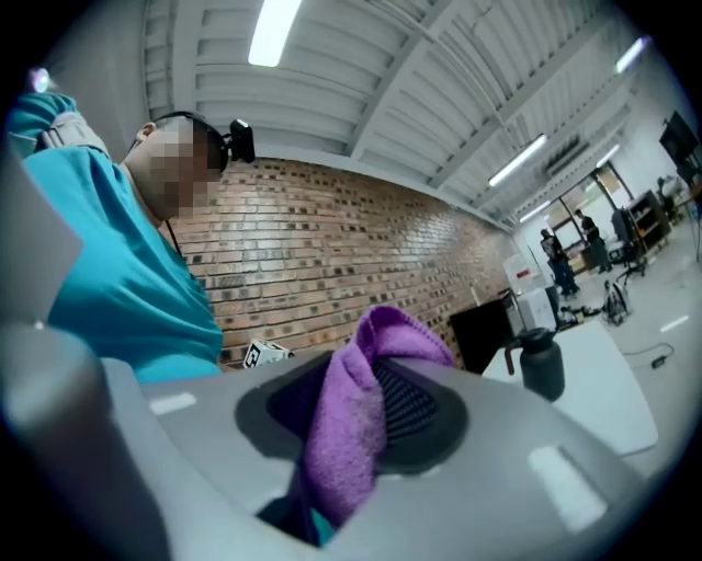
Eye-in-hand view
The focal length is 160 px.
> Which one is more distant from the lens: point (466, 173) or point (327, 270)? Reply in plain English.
It's point (466, 173).
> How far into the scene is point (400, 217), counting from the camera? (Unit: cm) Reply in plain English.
Depth: 136.6 centimeters.
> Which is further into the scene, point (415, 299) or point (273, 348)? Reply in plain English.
Point (415, 299) is further away.
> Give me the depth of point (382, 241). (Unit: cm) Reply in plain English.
Around 112.7 centimeters.
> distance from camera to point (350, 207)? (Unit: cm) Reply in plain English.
113.7 centimeters from the camera.
